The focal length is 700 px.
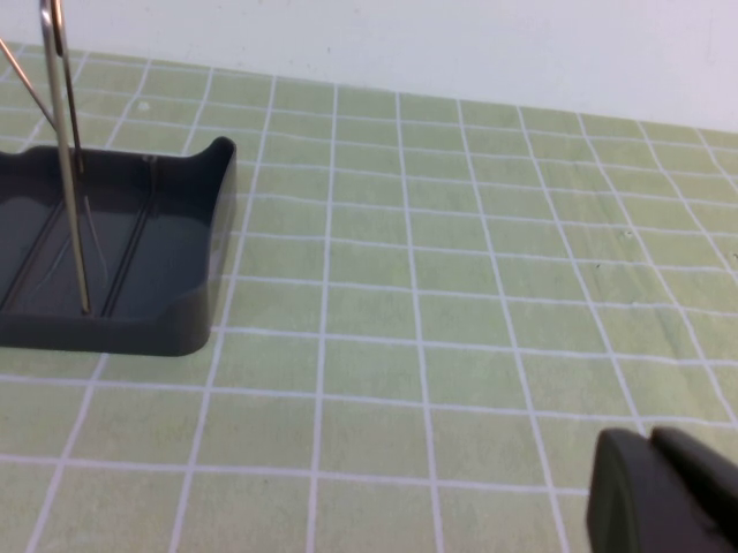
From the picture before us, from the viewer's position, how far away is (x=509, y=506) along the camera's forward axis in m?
0.293

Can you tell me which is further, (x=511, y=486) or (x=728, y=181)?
(x=728, y=181)

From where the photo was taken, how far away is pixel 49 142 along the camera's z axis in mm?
449

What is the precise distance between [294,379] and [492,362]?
10.1cm

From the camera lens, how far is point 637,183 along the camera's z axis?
50.5 centimetres

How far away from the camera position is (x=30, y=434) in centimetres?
28.7

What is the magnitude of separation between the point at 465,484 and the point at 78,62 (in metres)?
0.432

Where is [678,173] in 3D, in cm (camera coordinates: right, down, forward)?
(23.1, -8.8, 52.3)

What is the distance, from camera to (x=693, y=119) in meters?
0.574

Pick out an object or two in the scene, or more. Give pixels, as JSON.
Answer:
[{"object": "wire", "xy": [67, 172]}]

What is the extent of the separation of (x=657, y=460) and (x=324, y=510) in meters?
0.198

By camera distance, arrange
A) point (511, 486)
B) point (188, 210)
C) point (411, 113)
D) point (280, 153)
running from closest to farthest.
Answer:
point (511, 486), point (188, 210), point (280, 153), point (411, 113)

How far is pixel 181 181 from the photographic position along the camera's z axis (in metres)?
0.420

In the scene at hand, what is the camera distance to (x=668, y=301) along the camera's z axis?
1.343 feet

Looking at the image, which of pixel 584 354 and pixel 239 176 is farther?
pixel 239 176

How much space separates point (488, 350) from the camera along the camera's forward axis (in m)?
0.360

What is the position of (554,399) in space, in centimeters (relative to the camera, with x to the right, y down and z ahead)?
(9.1, 5.2, 34.1)

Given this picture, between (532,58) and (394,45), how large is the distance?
0.106 meters
